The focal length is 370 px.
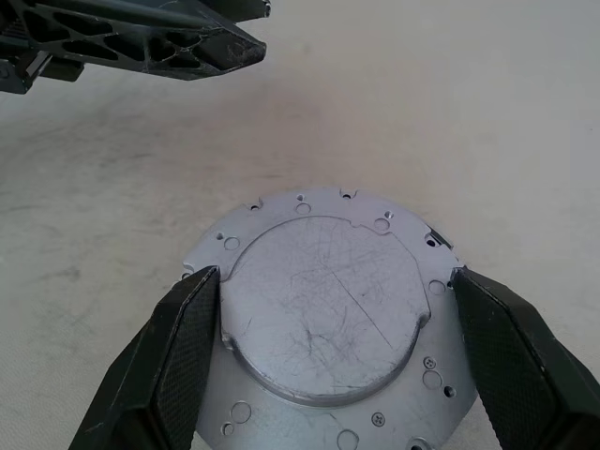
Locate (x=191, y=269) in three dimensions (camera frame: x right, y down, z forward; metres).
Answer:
(-0.032, 0.015, 0.110)

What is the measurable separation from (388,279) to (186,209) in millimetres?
117

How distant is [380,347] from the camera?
0.089 meters

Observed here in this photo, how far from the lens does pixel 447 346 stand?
0.092 meters

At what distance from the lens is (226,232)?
0.377 ft

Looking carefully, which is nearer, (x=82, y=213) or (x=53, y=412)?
(x=53, y=412)

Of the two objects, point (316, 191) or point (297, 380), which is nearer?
point (297, 380)

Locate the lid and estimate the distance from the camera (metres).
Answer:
[323, 314], 0.095 metres

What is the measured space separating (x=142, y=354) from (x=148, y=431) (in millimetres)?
13

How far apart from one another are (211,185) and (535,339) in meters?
0.159

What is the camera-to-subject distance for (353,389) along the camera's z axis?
0.083 meters

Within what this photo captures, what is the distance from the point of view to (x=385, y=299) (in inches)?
3.82

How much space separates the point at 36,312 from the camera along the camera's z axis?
14.5 cm

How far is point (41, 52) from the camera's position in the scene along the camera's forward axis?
116 millimetres

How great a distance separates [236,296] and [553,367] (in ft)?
0.232

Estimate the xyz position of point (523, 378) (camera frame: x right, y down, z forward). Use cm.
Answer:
(4.2, 3.0, 6.8)

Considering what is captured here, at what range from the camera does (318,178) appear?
191 millimetres
